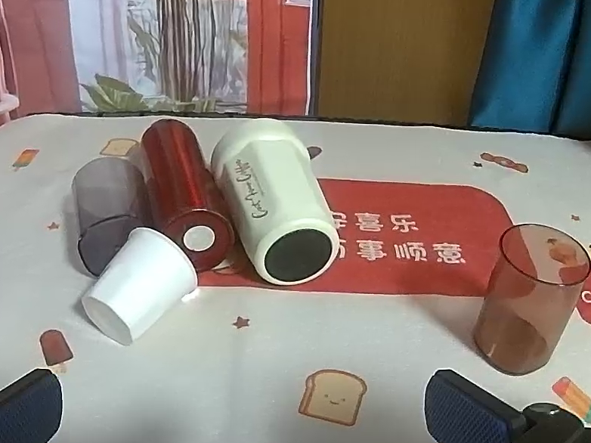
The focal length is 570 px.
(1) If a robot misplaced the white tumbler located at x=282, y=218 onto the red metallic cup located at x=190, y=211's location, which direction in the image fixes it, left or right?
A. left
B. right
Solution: B
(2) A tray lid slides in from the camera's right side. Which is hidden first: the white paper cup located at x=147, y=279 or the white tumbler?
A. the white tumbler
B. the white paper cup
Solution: A
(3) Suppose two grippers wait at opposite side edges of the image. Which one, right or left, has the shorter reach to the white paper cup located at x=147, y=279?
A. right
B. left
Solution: B
